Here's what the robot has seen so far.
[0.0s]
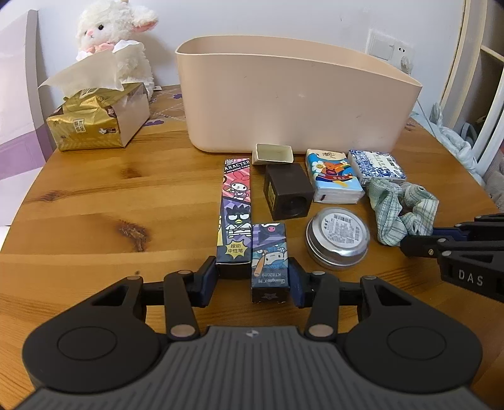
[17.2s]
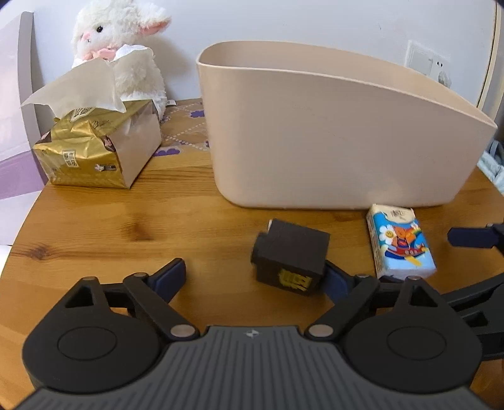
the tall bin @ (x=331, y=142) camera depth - 14 centimeters
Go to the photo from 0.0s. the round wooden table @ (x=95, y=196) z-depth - 21 centimeters
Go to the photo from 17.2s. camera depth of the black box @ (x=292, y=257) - 13 centimeters
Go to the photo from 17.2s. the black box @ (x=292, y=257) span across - 4 centimeters
